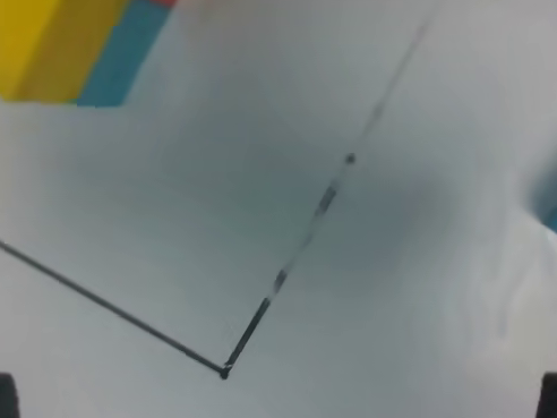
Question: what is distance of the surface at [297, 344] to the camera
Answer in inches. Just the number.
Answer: 9.9

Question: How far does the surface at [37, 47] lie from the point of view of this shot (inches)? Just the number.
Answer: 6.7

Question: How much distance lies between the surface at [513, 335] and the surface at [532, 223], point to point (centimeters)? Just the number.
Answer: 4.0

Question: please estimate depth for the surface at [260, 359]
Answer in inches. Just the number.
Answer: 10.0

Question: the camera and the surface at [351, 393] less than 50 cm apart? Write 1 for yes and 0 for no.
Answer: 1

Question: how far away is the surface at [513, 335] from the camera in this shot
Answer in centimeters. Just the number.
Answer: 24.3

